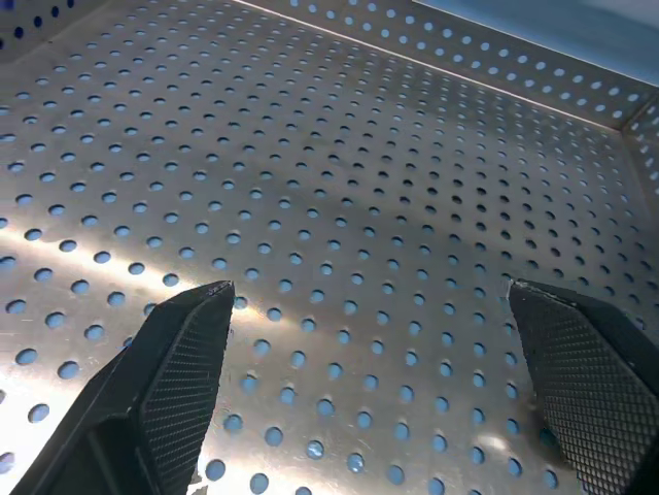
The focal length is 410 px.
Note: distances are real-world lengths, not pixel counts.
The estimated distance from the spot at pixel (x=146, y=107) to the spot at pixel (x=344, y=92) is 134 mm.
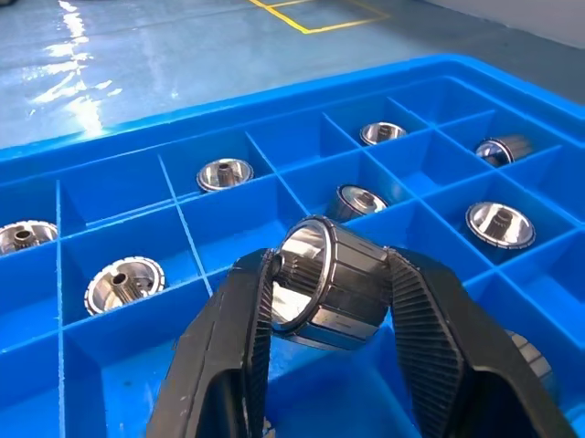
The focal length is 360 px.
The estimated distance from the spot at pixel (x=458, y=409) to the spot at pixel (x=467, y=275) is 115 mm.
